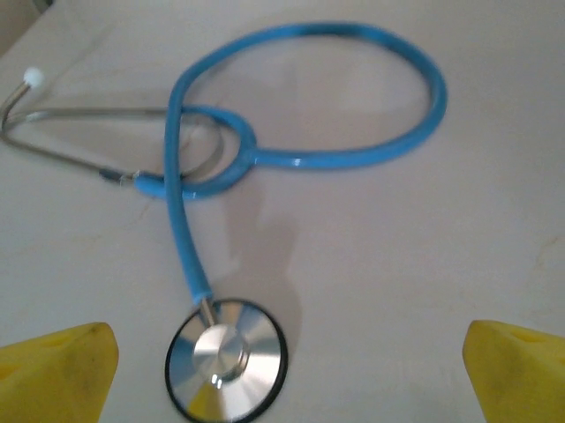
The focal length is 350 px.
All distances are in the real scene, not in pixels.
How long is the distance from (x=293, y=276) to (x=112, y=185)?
0.376 ft

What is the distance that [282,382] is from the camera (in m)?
0.124

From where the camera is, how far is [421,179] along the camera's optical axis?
0.565 ft

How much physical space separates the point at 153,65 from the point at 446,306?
25.5 cm

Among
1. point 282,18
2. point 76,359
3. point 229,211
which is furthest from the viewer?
point 282,18

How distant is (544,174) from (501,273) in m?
0.063

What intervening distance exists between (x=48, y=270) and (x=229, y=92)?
0.148m

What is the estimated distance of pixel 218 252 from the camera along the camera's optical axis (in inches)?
6.30

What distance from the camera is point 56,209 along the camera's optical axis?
0.185 meters

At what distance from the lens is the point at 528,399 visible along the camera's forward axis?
0.232ft

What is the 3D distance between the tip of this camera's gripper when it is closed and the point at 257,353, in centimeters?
3.8

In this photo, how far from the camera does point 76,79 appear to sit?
26.4 centimetres

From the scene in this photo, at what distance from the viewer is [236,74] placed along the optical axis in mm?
244

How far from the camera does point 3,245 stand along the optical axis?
175 millimetres

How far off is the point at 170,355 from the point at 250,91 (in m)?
0.169

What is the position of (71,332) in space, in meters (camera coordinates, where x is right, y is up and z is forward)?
(-0.052, -0.030, 0.085)

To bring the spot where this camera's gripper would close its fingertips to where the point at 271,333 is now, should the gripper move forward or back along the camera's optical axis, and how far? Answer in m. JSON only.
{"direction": "forward", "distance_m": 0.038}

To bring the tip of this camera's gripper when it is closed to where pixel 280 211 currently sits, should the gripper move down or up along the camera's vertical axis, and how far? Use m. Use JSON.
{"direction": "up", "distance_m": 0.035}

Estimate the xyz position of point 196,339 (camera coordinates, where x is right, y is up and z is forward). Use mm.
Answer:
(-33, -49, 131)

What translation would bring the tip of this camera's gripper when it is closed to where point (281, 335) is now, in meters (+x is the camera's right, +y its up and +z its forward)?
(-0.002, -0.013, 0.040)

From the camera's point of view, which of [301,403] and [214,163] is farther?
[214,163]

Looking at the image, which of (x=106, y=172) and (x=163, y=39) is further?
(x=163, y=39)

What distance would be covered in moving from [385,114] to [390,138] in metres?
0.021

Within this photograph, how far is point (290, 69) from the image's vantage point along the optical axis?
240 millimetres

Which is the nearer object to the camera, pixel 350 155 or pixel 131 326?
pixel 131 326

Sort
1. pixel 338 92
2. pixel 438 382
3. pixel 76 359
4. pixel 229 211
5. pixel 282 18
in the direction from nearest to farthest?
pixel 76 359 → pixel 438 382 → pixel 229 211 → pixel 338 92 → pixel 282 18

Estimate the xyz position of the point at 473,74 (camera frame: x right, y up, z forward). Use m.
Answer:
(0.120, 0.086, 0.216)
